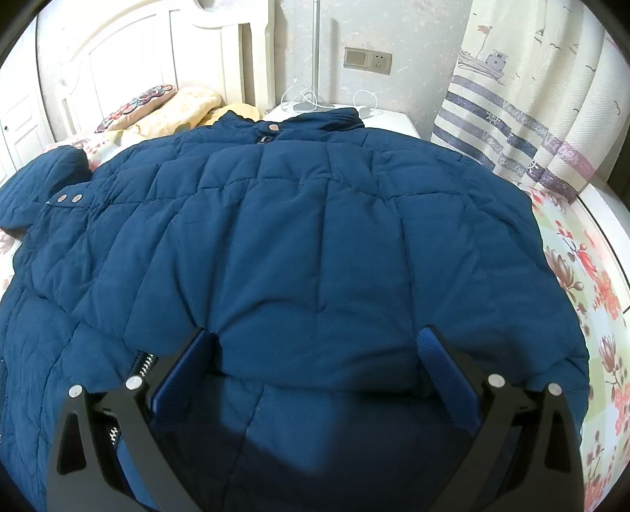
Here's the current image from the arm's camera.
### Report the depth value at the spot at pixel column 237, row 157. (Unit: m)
About 0.178 meters from the camera.

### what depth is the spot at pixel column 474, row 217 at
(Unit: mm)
Estimated at 142 millimeters.

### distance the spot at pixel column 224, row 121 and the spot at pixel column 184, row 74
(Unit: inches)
I'd say 34.7 inches.

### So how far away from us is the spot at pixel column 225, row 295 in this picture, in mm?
It's about 111 millimeters away.

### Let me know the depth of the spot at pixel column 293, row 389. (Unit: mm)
Maybe 89 millimeters.

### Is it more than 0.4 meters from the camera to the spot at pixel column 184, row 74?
yes

